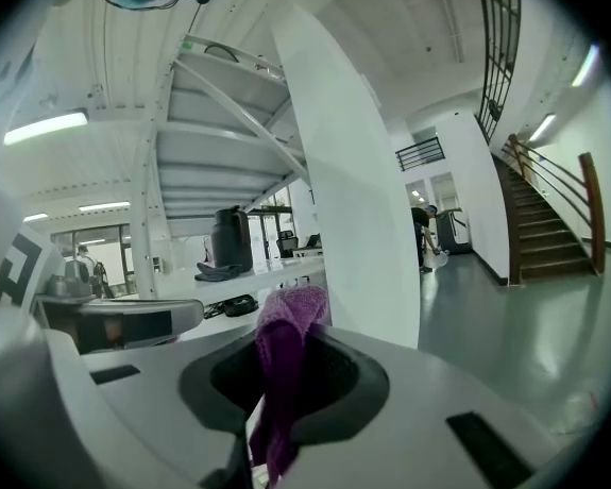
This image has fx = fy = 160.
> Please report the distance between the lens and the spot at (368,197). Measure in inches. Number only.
12.7
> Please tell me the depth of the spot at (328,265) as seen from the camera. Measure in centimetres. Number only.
42.2
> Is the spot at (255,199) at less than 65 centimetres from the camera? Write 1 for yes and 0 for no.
0
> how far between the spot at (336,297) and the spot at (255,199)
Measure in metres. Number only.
0.812
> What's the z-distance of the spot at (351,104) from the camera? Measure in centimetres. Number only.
30.4
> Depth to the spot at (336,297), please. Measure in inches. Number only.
16.4
